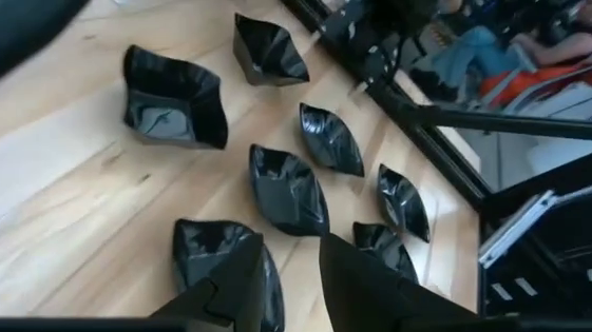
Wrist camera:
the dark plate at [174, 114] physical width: 0.077 m
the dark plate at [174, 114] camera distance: 0.285 m
